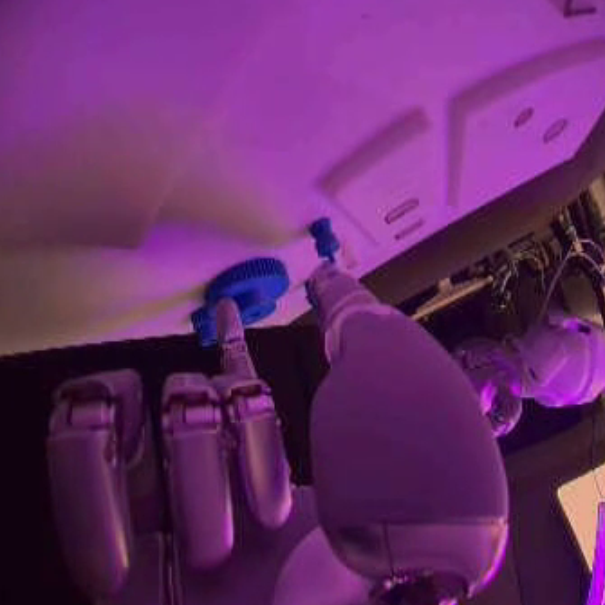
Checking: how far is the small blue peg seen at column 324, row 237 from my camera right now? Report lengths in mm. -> Maybe 139 millimetres.
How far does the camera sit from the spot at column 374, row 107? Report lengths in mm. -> Close to 80 millimetres.
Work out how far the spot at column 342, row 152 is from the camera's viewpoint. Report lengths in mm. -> Estimated at 97 millimetres.
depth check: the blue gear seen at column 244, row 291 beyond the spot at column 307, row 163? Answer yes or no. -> yes
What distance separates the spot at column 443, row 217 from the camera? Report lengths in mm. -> Maybe 193 millimetres.
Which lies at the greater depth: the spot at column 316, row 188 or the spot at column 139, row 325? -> The spot at column 139, row 325 is the farther one.
